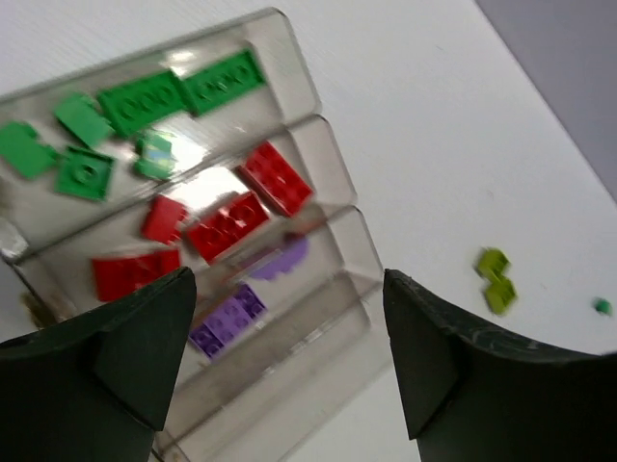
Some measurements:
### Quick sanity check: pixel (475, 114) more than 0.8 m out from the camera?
No.

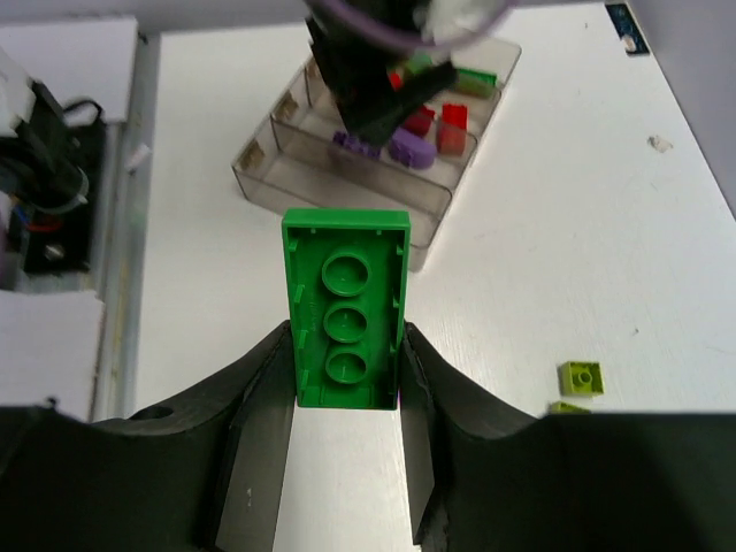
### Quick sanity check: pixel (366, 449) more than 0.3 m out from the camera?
Yes.

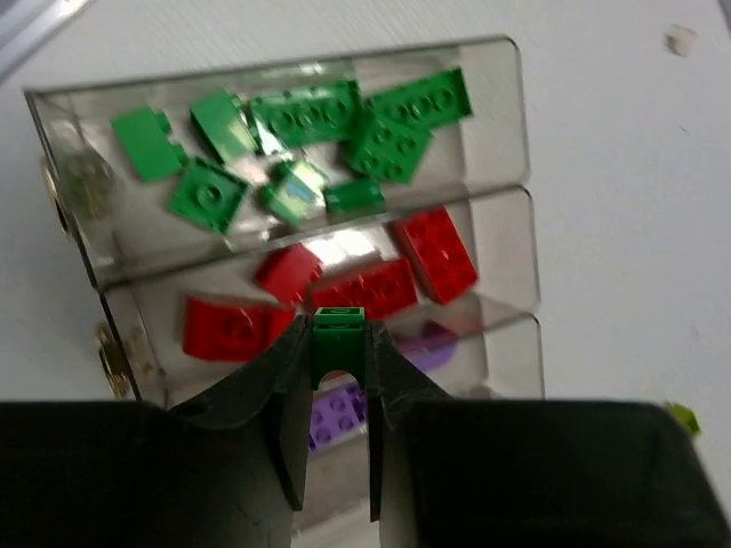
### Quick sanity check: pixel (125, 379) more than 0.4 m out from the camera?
No.

